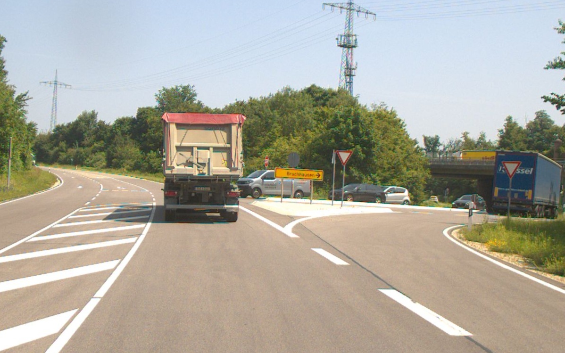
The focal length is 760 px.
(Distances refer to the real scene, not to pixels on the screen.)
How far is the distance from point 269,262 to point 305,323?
19.4 ft

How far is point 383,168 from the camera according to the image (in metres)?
74.5

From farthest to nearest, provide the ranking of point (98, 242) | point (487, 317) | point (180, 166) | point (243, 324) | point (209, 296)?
point (180, 166) → point (98, 242) → point (209, 296) → point (487, 317) → point (243, 324)

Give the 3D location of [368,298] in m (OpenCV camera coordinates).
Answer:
(1.08, 1.47, 9.79)

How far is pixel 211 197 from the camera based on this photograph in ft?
87.7

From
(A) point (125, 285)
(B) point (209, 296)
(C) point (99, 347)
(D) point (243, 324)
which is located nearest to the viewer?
(C) point (99, 347)

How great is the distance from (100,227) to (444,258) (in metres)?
10.1

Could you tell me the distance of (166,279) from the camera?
1098 centimetres

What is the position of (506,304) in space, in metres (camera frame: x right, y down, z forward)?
(2.75, 1.50, 9.63)

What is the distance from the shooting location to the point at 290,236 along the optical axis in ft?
64.4

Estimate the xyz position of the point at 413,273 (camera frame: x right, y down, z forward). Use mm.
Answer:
(2136, 1509, 12709)

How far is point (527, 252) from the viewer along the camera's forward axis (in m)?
18.3

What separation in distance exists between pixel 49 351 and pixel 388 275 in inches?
273

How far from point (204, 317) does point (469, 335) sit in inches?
107

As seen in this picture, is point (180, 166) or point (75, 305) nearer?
point (75, 305)

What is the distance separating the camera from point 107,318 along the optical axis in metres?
8.00

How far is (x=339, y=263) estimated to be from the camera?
1375cm

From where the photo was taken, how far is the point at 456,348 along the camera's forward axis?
22.7ft

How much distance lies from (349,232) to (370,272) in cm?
918

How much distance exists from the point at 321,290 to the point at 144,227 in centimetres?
1227

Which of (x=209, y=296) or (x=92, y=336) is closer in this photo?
(x=92, y=336)

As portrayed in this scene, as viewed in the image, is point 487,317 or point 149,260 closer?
point 487,317

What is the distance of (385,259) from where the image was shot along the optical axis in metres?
14.9
